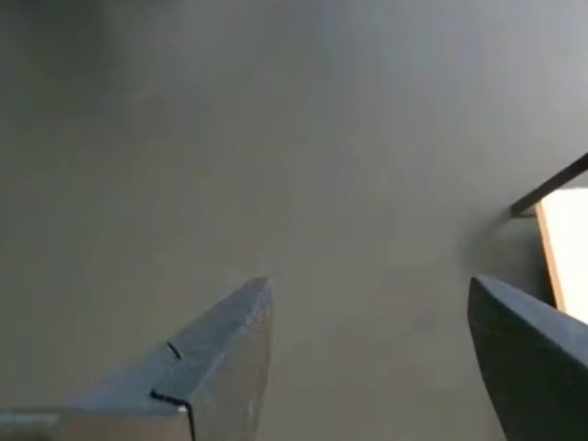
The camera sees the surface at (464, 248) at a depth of forty-one centimetres.
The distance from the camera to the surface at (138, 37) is forty-five centimetres.
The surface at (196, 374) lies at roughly seven centimetres from the camera.
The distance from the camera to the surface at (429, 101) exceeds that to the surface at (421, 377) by seven centimetres.
